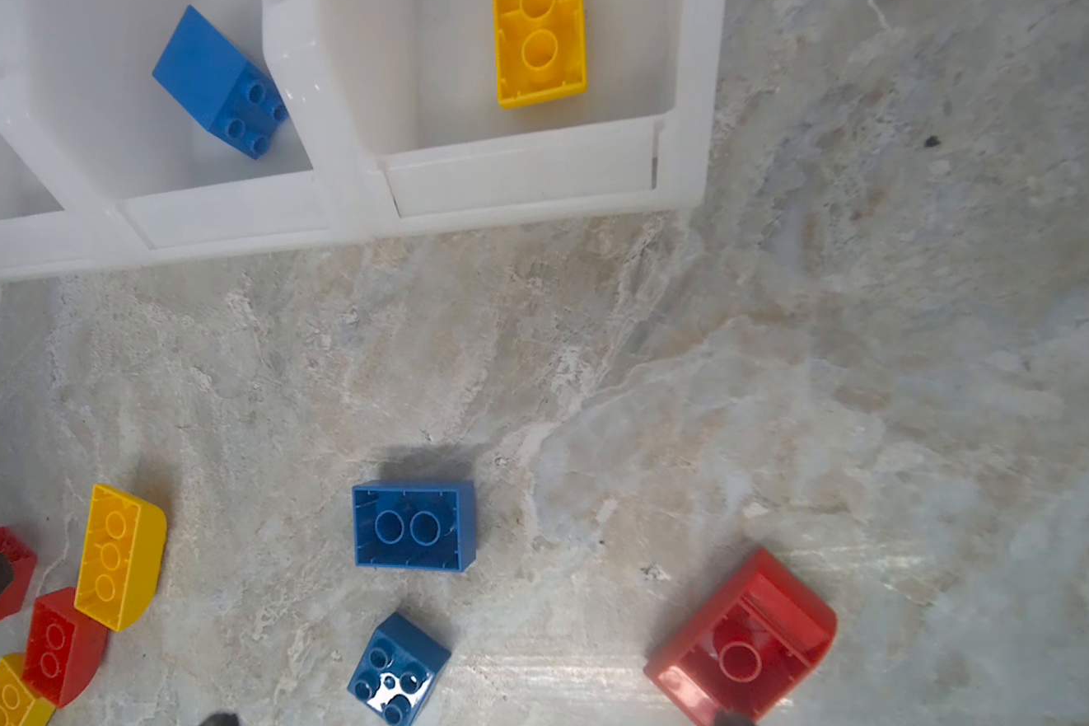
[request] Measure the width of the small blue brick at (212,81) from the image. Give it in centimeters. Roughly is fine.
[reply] 3
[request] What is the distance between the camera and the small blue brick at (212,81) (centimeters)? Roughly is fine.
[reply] 23
